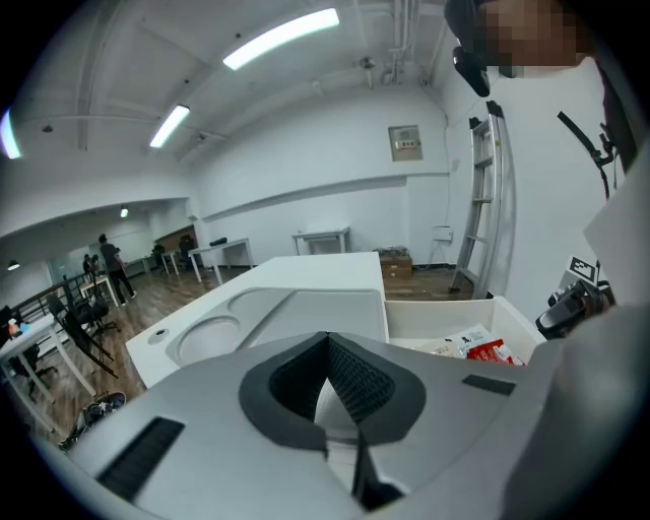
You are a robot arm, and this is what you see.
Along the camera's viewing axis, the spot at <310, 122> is 2.041 meters out.
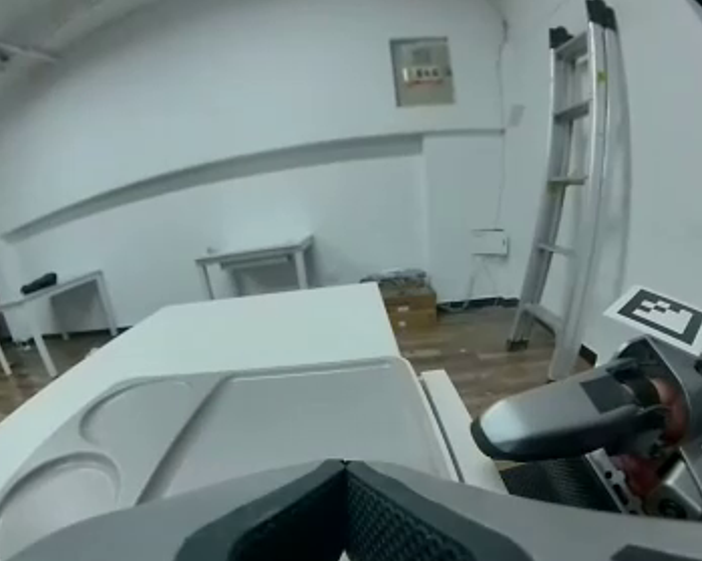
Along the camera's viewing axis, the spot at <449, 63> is 2.073 meters out.
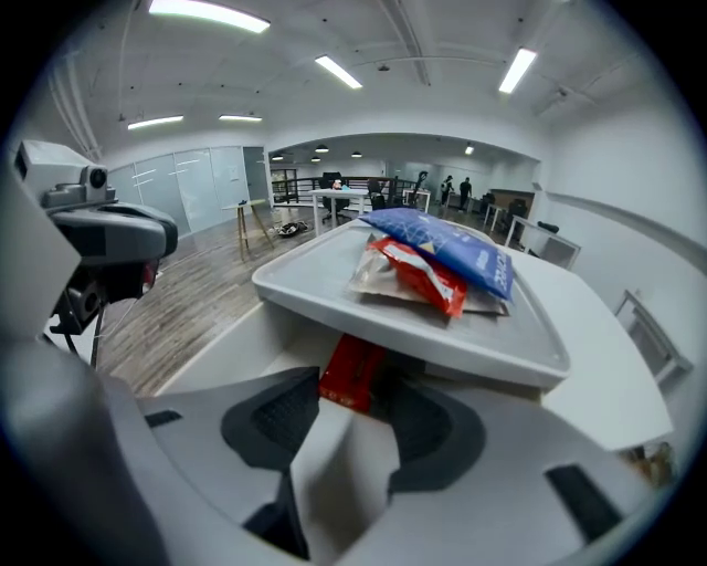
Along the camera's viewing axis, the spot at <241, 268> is 1.818 meters out.
